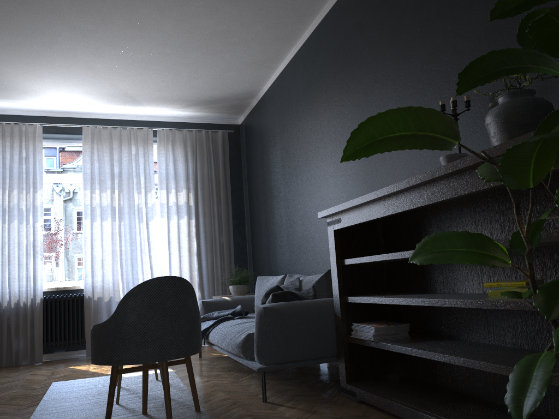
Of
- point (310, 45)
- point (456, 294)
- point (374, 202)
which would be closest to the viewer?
point (456, 294)

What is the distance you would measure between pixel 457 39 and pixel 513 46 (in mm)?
412

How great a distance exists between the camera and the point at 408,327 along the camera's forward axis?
2733 mm

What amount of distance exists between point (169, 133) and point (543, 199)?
199 inches

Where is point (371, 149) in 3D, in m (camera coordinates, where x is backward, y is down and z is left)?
(-1.17, -0.16, -0.22)

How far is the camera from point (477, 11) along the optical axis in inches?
96.0

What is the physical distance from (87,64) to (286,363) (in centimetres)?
359

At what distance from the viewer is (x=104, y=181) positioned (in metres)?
5.90

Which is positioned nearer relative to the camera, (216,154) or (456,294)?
(456,294)

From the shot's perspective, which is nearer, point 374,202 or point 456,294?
point 456,294

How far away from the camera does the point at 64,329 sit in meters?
5.69

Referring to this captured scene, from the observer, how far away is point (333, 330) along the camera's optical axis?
313 cm

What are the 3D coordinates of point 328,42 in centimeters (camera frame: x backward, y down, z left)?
(-407, -147, -41)

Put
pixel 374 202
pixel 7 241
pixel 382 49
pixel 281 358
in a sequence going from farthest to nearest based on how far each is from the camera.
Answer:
pixel 7 241 → pixel 382 49 → pixel 281 358 → pixel 374 202

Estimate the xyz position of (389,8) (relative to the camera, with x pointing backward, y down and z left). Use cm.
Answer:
(-319, -138, -73)

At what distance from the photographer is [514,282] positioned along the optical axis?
1939 millimetres

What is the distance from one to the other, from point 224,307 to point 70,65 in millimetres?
2876

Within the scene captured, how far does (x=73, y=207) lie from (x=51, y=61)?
2.04 m

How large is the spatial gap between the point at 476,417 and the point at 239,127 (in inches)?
210

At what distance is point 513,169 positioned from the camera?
905mm

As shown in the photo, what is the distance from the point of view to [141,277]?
5882 millimetres

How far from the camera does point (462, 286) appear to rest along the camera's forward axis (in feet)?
8.29

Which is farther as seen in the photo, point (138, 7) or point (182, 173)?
point (182, 173)
